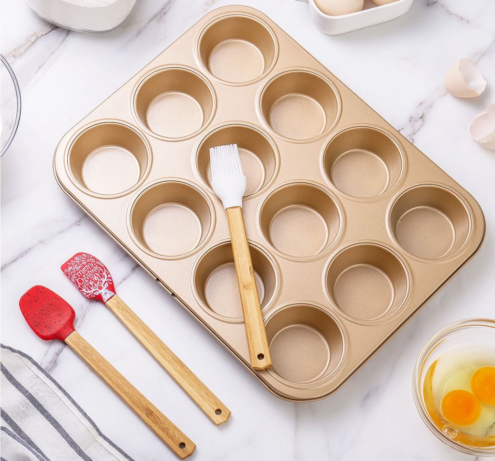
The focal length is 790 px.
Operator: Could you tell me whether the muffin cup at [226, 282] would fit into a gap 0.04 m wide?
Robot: No.
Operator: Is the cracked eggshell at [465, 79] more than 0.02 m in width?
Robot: Yes.
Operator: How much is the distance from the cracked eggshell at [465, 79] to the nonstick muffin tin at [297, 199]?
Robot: It comes to 0.215 m.
